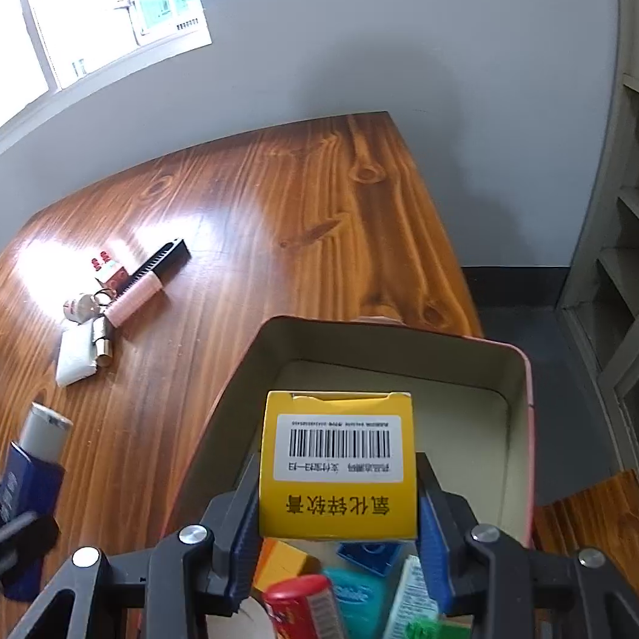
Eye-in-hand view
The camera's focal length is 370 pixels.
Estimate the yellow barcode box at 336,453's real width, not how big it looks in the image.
approx. 42 mm
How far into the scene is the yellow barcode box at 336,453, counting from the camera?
approx. 101 mm
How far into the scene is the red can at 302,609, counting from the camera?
approx. 133 mm
